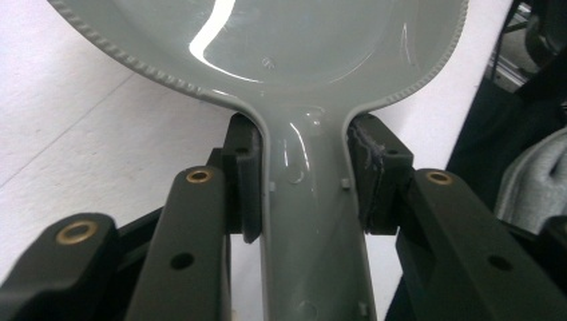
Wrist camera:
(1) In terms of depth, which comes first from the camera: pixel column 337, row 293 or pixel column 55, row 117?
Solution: Pixel column 337, row 293 is in front.
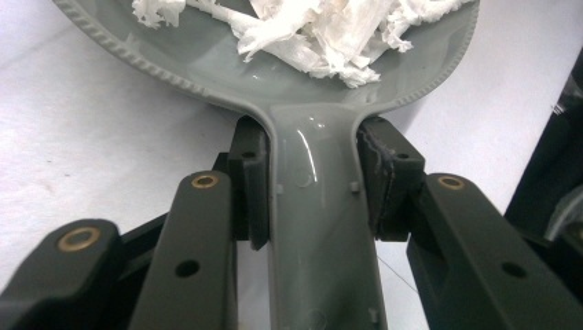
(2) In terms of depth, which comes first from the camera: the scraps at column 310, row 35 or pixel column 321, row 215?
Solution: Pixel column 321, row 215 is in front.
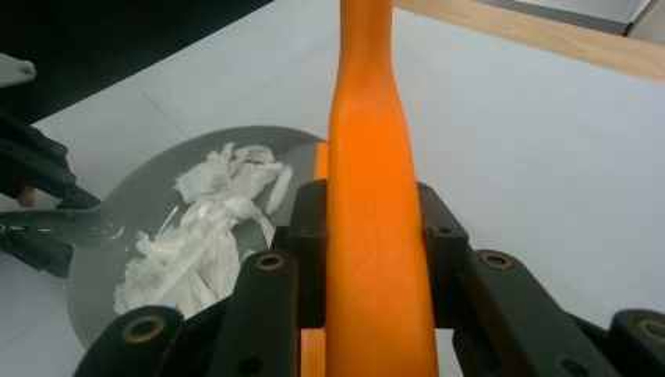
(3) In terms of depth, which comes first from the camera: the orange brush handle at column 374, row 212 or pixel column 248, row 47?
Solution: The orange brush handle at column 374, row 212 is in front.
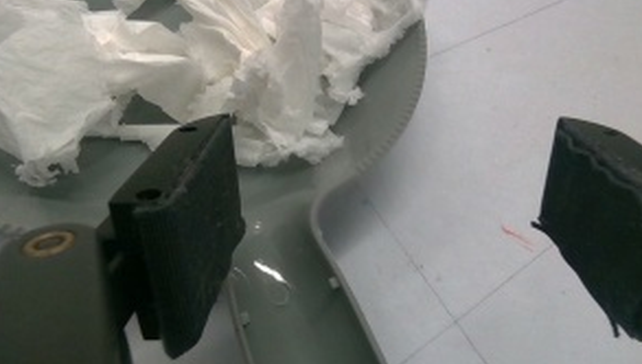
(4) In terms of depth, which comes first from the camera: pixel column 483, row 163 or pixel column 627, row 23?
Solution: Pixel column 483, row 163 is in front.
